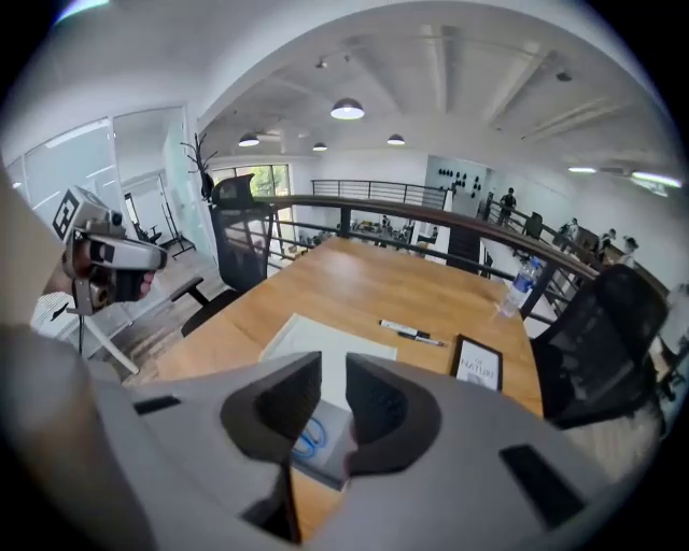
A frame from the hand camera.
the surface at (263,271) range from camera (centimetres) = 84.6
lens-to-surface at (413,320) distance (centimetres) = 45.9
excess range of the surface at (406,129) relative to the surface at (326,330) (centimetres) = 368.3
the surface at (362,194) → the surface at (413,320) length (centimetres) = 649.1
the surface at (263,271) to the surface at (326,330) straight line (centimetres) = 64.7
